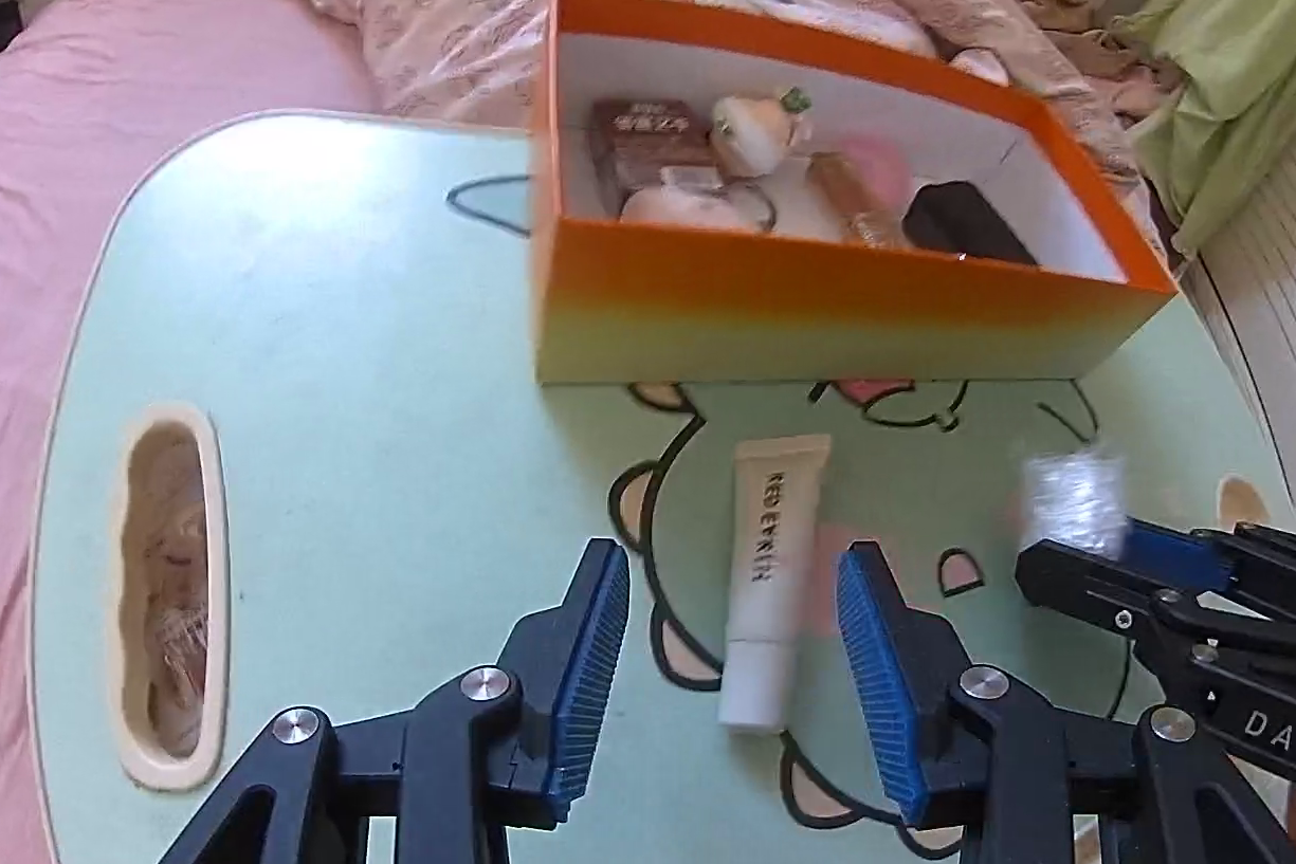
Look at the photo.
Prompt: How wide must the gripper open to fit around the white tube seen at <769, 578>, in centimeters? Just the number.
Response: 2.1

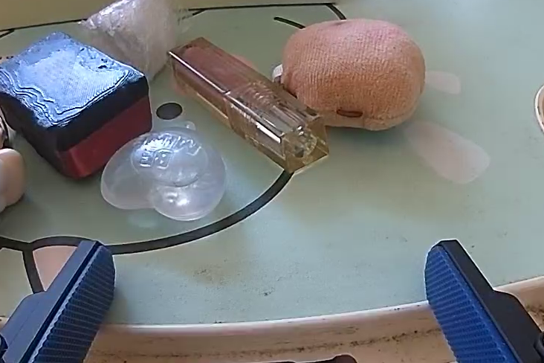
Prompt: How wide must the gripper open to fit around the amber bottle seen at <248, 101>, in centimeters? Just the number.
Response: 2.2

